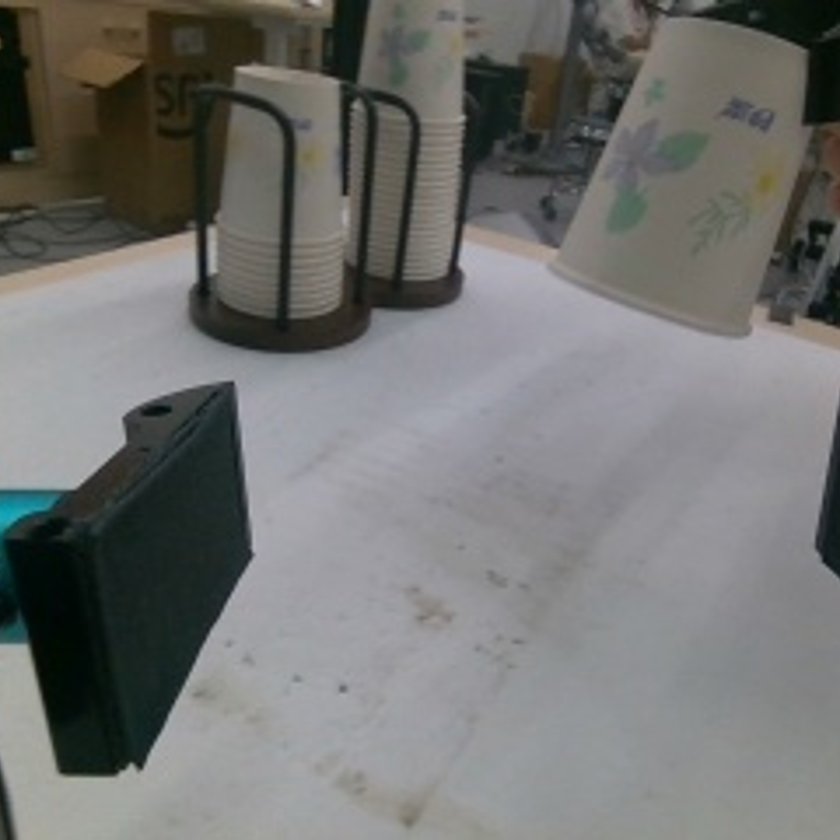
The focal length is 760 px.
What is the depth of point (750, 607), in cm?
28.4
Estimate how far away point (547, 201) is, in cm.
359.9
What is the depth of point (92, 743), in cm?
7.0
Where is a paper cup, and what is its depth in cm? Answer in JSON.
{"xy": [670, 243], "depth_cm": 23.3}
